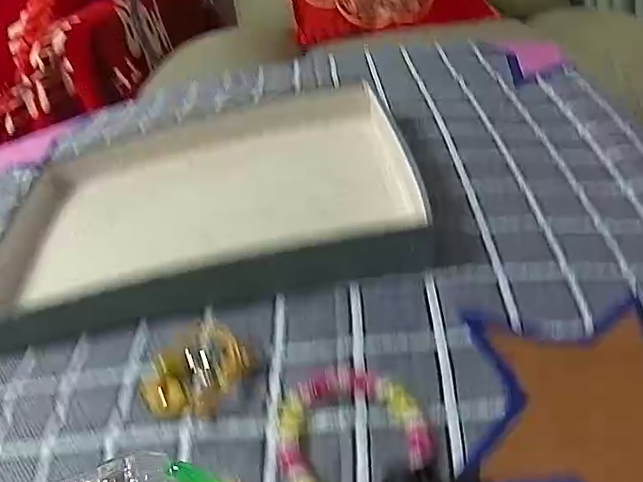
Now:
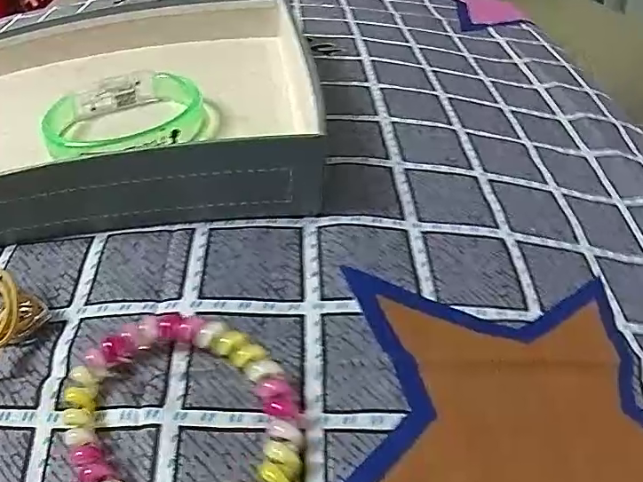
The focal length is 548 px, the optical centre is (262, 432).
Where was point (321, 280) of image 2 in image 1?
[442, 314]
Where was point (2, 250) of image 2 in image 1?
[203, 309]
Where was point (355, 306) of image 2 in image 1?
[468, 331]
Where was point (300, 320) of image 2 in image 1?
[433, 342]
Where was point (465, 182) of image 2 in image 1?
[532, 226]
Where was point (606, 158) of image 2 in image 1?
[639, 185]
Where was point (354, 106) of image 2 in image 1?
[442, 173]
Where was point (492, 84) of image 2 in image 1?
[544, 134]
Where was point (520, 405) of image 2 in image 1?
[584, 389]
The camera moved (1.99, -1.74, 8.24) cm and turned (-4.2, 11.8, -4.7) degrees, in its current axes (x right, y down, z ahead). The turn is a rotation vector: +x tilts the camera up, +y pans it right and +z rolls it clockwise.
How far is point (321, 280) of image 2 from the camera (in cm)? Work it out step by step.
In image 1: (442, 314)
Lens distortion: too large to triangulate
Depth: about 17.5 cm
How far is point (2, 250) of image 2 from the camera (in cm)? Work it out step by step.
In image 1: (203, 309)
Lens distortion: too large to triangulate
Depth: about 19.1 cm
